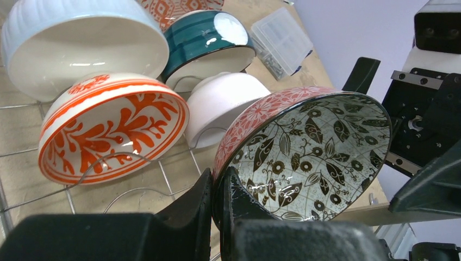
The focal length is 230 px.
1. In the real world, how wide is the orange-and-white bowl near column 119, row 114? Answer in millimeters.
About 109 mm
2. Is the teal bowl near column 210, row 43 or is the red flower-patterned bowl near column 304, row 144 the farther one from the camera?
The teal bowl
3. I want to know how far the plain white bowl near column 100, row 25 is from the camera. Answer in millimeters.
About 172 mm
